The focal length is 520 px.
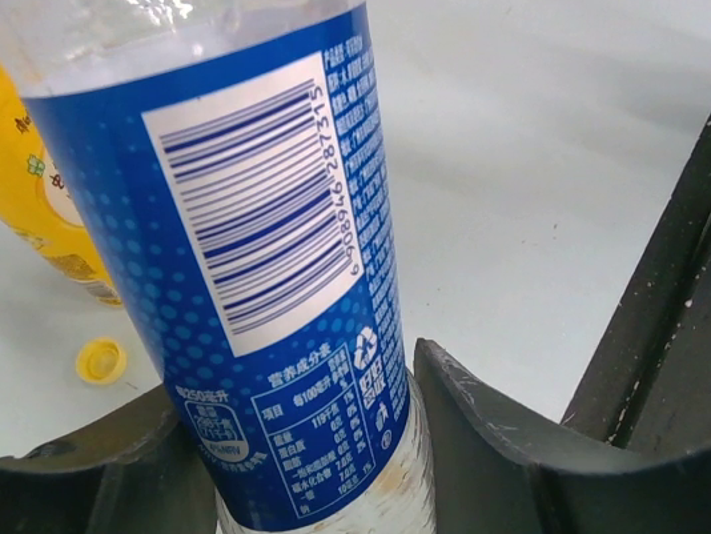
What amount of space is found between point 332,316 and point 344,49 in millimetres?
38

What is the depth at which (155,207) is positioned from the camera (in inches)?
2.58

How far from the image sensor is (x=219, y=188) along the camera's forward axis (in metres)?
0.066

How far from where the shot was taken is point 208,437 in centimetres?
8.6

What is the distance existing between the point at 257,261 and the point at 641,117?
0.404 metres

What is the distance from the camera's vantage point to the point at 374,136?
8.3cm

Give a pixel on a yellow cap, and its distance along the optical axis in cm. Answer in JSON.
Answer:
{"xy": [101, 361], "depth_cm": 33.6}

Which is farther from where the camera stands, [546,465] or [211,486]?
[211,486]

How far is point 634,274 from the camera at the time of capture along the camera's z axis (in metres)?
0.337

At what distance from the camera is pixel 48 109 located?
0.205 ft

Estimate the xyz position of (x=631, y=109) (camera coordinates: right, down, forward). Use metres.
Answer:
(0.204, -0.116, 0.395)

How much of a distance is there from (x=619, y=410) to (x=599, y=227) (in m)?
0.122

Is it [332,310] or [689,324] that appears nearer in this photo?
[332,310]

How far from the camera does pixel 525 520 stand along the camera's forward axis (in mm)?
65

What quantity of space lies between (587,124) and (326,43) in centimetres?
37.5

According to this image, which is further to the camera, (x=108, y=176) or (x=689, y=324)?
(x=689, y=324)

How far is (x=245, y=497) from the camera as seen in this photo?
0.299 ft

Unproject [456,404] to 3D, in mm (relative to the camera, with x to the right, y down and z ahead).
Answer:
(19, 27, 100)
